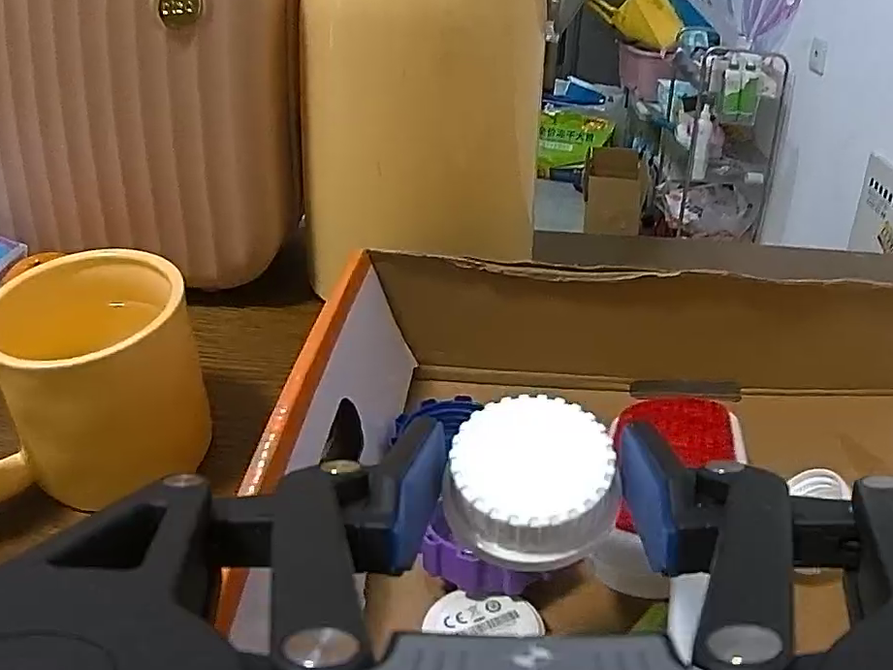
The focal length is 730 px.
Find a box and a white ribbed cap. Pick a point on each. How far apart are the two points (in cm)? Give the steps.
Box: at (616, 186), depth ≈ 204.4 cm
White ribbed cap: at (529, 493), depth ≈ 12.8 cm
Offset across the image ≈ 33.7 cm
Depth offset = 204.4 - 12.8 = 191.6 cm
Straight-line distance = sqrt(offset across the image^2 + depth offset^2) = sqrt(33.7^2 + 191.6^2) = 194.5 cm
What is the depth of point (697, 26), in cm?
224.0
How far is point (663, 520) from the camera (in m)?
0.101
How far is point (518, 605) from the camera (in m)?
0.222
